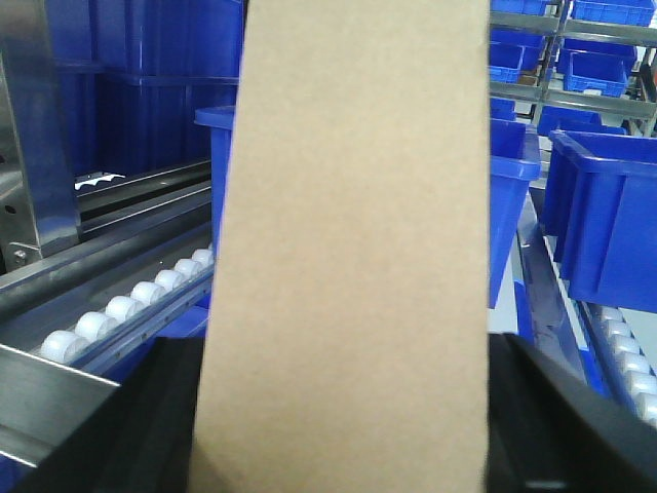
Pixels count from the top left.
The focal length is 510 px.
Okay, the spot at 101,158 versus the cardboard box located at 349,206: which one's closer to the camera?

the cardboard box located at 349,206

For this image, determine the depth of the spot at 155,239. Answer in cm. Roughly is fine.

about 65 cm

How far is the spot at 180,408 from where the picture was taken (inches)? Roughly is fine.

about 3 in

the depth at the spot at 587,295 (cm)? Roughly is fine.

about 60 cm

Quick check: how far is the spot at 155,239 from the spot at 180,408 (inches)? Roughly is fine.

about 24 in

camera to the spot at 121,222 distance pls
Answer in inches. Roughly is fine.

about 27 in

